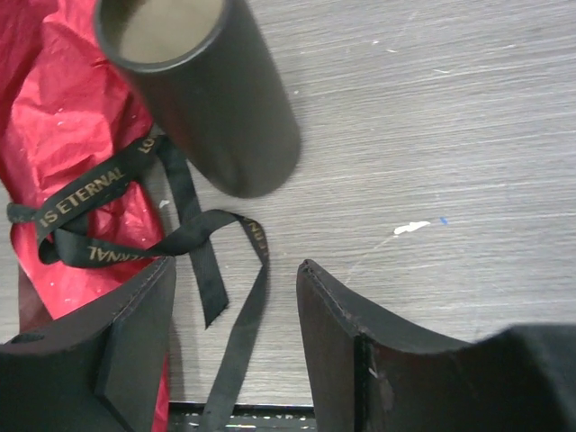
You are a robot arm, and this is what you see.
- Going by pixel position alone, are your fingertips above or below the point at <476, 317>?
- above
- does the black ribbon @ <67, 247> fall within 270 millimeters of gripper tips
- yep
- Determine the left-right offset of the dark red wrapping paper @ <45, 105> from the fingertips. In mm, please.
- left: 151 millimeters
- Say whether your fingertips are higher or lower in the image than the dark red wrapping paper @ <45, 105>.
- lower
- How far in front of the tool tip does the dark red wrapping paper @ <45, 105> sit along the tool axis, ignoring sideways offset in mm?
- 184 millimeters
